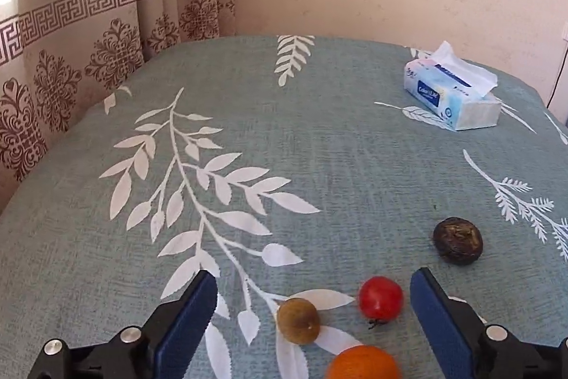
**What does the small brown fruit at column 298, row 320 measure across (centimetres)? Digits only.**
2.5

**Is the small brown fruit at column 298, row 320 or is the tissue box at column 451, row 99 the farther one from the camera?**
tissue box

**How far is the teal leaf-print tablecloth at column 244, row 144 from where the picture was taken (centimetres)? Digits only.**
29.0

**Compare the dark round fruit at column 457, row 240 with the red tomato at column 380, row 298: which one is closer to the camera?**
red tomato

